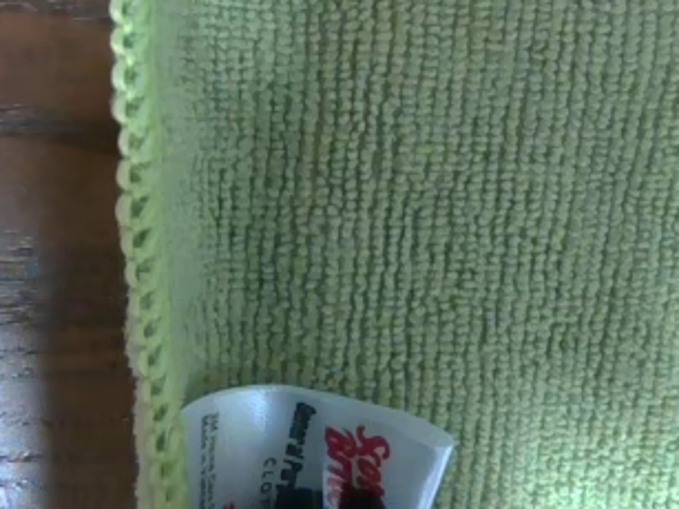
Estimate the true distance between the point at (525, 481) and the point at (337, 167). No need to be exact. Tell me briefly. I'd say 5 centimetres.
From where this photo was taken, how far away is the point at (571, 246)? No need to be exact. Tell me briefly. That's 9 centimetres.
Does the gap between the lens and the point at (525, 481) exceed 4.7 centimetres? Yes
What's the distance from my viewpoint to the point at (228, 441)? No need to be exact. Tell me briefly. Roughly 9 centimetres.
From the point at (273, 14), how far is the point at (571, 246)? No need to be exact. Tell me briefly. Looks like 5 centimetres.
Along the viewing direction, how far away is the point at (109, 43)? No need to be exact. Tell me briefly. It's roughly 8 centimetres from the lens.
